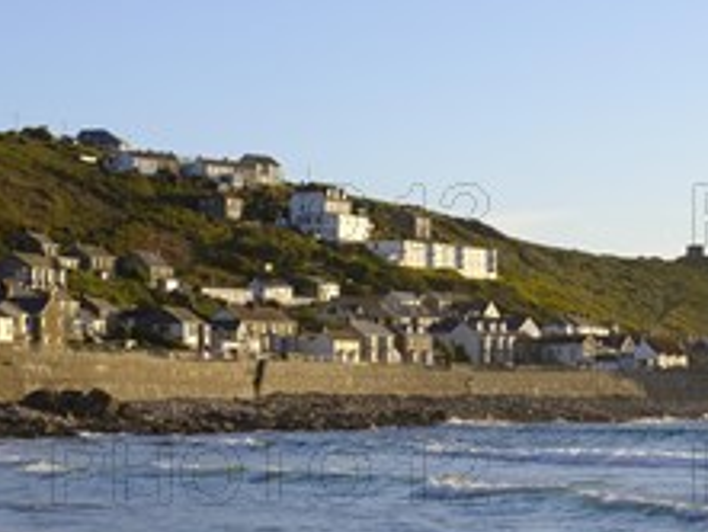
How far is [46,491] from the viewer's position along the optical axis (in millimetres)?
44009

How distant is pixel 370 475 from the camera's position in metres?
53.5

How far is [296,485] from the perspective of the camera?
48.3 meters

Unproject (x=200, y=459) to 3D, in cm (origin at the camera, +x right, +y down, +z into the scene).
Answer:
(-486, 614, 6048)

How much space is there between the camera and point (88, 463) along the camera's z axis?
5669cm

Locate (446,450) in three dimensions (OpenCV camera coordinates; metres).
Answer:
(3.56, 7.06, 73.17)

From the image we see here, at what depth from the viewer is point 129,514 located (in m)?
38.0

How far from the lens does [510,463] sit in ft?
211

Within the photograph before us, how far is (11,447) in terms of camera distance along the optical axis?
216 ft

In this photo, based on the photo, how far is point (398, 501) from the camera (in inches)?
1697

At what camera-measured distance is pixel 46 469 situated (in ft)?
172

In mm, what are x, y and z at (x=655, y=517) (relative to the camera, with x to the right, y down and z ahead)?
(6125, 5118, 38807)
